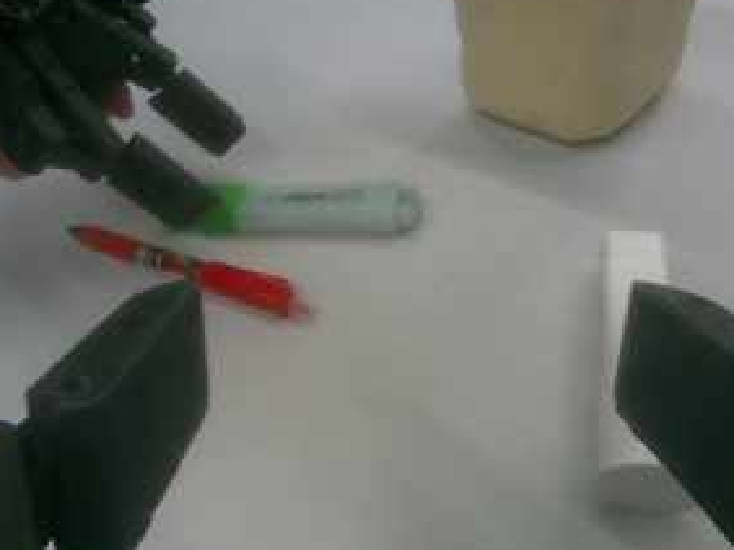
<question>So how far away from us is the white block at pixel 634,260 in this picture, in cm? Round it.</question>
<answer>18 centimeters</answer>
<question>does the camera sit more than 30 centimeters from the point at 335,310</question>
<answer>no</answer>
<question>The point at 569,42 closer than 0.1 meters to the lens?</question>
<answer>no</answer>
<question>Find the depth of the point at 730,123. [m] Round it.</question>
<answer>0.25 meters</answer>
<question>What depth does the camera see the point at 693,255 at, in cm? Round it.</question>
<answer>21 centimeters</answer>
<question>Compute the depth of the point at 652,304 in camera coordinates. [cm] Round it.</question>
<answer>9 centimeters</answer>
